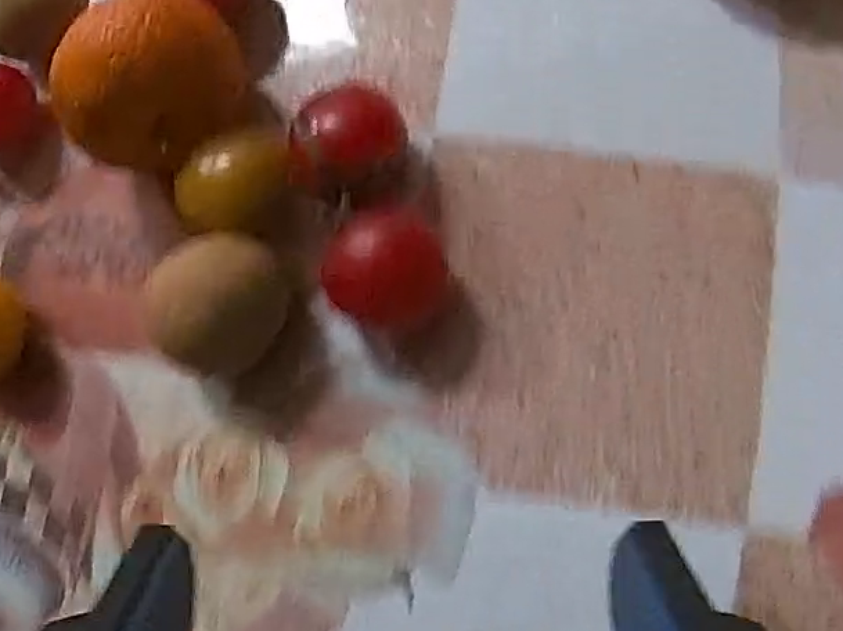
To slide the brown fruit near (215, 298) away from the centre of the photo, which side of it should I push, right or left?
Right.
To centre the brown fruit near (215, 298), which direction would be productive to pan, right or left?
Left.
